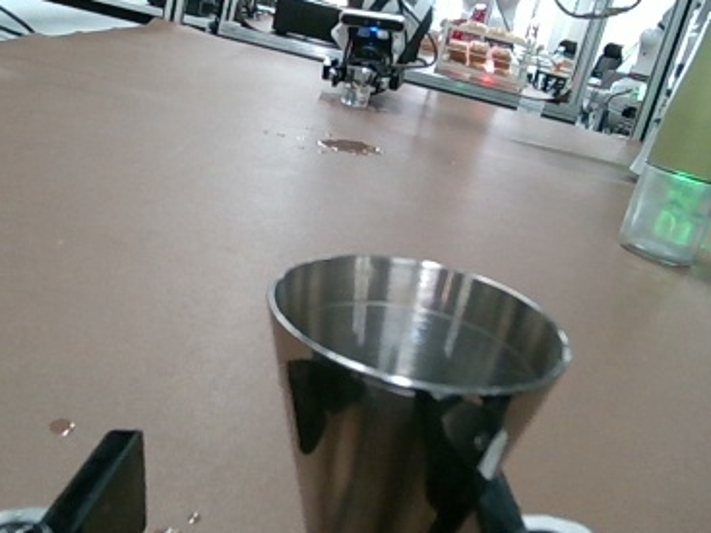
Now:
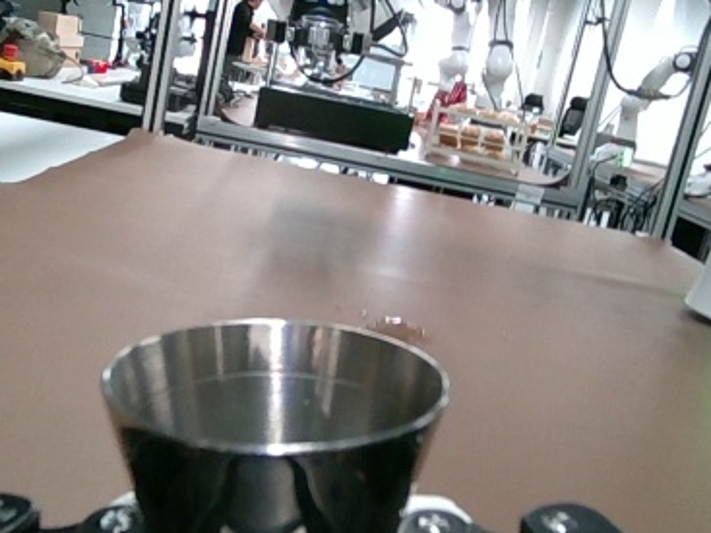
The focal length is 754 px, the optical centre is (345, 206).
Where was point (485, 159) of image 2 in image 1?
[492, 76]
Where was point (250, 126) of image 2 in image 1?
[269, 33]
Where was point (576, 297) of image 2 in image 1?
[530, 155]
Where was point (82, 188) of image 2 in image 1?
[104, 45]
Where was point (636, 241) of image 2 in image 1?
[614, 139]
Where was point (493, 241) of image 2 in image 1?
[471, 119]
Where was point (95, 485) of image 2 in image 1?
[95, 163]
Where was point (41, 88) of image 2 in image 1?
out of view
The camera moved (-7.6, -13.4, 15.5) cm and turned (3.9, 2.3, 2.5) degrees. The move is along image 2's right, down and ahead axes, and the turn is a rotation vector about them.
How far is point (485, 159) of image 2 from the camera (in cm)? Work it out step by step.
Match in image 1: (492, 76)
Lens distortion: small
Corrected for the turn = (492, 76) rotated by (-3.9, -2.3, -2.5) degrees = (455, 123)
Parallax in y = 123 - 159 = -36 px
Pixels from centre = 123 - 206 = -83 px
Depth = (focal length × move down - pixels from centre × move ahead) / parallax = (754 × (-13.4) - (-83) × 15.5) / (-36) = (-10103.6 - (-1286.5)) / (-36) = -8817.1 / (-36) = 244.9 cm
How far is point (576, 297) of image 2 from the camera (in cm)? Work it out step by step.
Match in image 1: (530, 155)
Lens distortion: small
Corrected for the turn = (530, 155) rotated by (-3.9, -2.3, -2.5) degrees = (497, 199)
Parallax in y = 199 - 297 = -98 px
Pixels from centre = 199 - 206 = -7 px
Depth = (focal length × move down - pixels from centre × move ahead) / parallax = (754 × (-13.4) - (-7) × 15.5) / (-98) = (-10103.6 - (-108.5)) / (-98) = -9995.1 / (-98) = 102.0 cm
